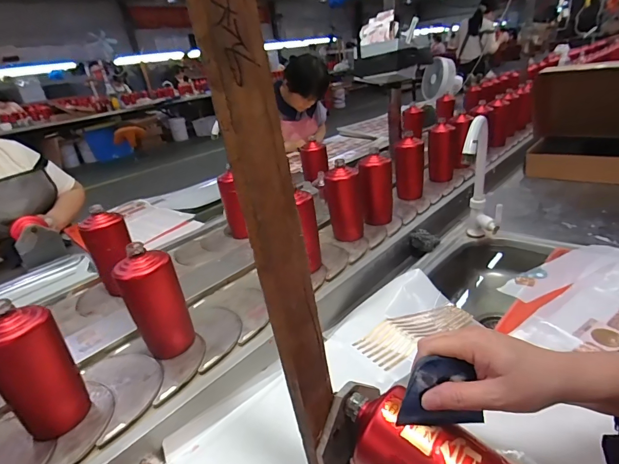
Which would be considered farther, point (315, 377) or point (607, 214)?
point (607, 214)

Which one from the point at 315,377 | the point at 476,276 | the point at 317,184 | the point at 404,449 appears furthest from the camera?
the point at 317,184

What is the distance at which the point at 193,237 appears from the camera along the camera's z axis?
3.457ft

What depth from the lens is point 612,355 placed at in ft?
1.017

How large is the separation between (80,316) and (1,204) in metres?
0.654

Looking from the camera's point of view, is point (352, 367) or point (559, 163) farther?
point (559, 163)

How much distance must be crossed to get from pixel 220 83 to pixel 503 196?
1050 millimetres

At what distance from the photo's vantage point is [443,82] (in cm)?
218.0

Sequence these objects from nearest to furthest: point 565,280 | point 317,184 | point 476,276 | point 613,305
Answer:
point 613,305
point 565,280
point 476,276
point 317,184

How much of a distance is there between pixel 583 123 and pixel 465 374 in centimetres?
131.6

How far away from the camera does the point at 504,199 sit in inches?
41.88

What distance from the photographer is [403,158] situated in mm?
1080

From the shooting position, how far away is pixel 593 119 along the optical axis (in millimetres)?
1218

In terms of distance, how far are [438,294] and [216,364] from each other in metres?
0.436

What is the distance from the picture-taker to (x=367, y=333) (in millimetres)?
634

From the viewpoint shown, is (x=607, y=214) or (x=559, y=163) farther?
(x=559, y=163)

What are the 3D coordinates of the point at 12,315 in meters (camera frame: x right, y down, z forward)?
(-0.367, 0.104, 0.480)

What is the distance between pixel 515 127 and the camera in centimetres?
157.5

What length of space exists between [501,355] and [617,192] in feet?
3.414

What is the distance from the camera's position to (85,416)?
538 mm

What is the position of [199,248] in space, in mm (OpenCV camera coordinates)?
(-281, 42, 968)

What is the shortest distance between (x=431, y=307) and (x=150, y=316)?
49.2 centimetres

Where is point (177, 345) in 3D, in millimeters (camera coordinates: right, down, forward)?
(-217, 187, 625)
